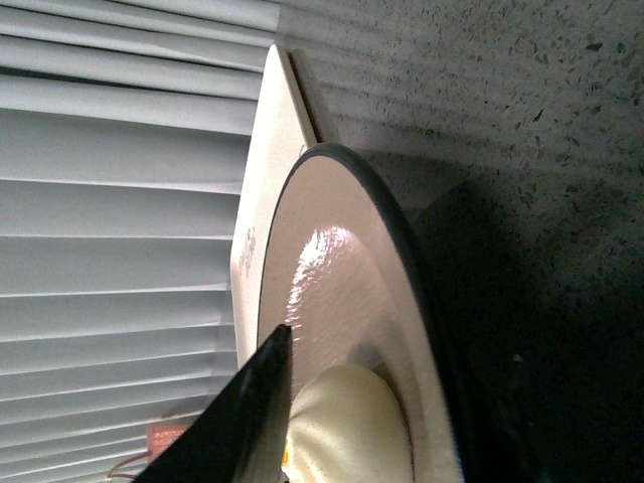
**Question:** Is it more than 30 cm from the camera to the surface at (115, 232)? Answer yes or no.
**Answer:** yes

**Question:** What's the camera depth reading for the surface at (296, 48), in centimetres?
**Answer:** 38.2

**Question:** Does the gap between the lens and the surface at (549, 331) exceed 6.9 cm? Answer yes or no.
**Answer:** yes

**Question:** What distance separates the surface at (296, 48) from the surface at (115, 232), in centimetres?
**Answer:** 44.2

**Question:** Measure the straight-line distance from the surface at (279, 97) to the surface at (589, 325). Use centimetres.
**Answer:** 36.0

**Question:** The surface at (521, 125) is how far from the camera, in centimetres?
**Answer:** 12.4

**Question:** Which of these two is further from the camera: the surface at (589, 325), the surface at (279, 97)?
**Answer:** surface at (279, 97)

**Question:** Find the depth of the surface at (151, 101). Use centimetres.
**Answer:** 50.2

